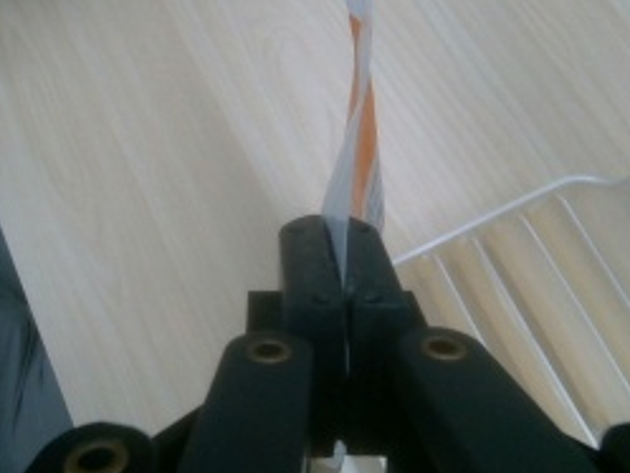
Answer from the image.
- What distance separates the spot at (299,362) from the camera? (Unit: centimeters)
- Around 7.1cm
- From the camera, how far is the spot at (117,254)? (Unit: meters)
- Around 0.389m
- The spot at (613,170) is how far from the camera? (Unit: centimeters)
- Around 38.1cm
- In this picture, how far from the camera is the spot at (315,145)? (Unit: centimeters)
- Around 39.9cm
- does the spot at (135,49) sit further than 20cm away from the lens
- Yes
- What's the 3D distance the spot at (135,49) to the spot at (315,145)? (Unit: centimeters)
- Around 16.8cm
